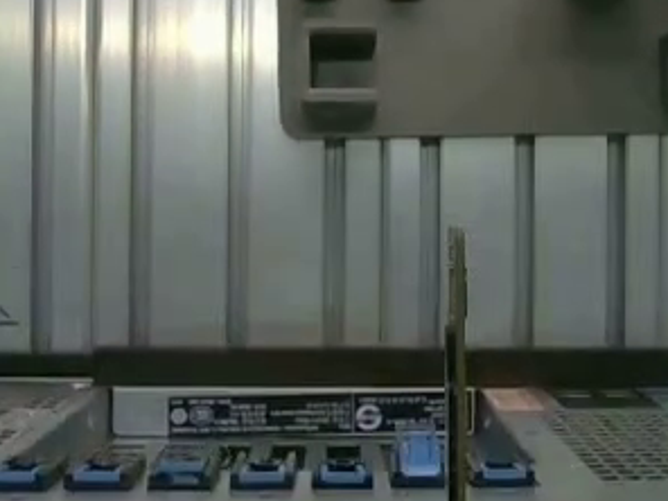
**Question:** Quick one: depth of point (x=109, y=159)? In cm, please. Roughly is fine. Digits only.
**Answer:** 37

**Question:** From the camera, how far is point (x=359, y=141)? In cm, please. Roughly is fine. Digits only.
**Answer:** 37

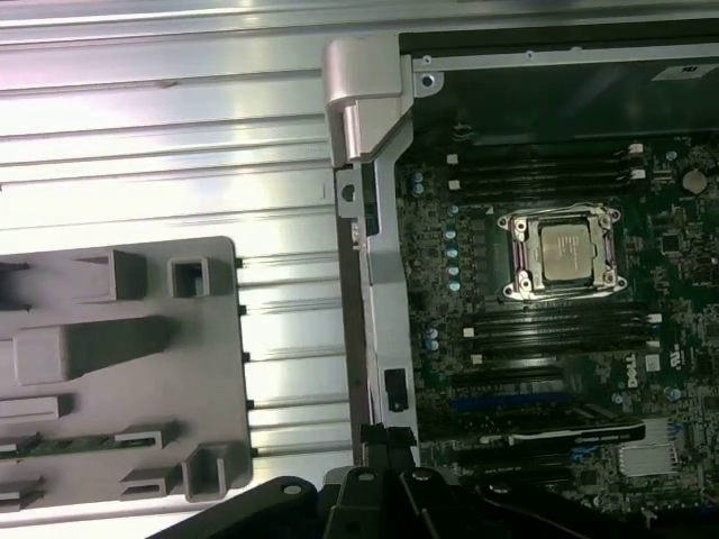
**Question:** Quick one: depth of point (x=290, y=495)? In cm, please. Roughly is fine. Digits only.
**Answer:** 10

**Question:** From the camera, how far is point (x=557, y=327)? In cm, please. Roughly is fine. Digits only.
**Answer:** 36

